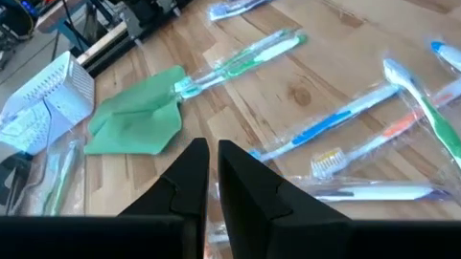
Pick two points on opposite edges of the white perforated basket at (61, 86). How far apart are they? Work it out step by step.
Real size ≈ 20.6 cm
Opposite edges: (5, 141), (88, 74)
Size in the image = √((88 − 5)² + (141 − 74)²) = 107 px
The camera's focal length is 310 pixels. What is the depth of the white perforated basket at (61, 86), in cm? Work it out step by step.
Depth = focal length × real size ÷ size in the image = 310 × 20.6 ÷ 107 = 59.7 cm
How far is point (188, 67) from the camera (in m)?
0.51
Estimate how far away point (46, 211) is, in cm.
46.7
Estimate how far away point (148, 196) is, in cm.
6.7
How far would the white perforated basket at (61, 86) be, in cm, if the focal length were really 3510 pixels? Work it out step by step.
Depth = focal length × real size ÷ size in the image = 3510 × 20.6 ÷ 107 = 675.8 cm
